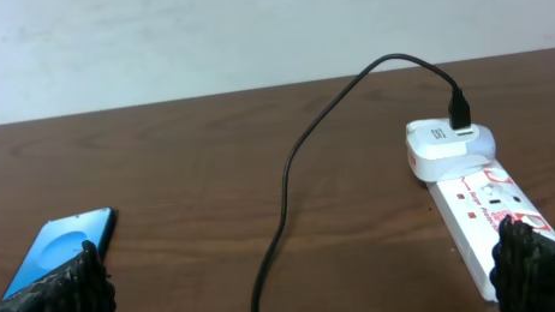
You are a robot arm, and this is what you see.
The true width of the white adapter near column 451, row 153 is 69 millimetres.
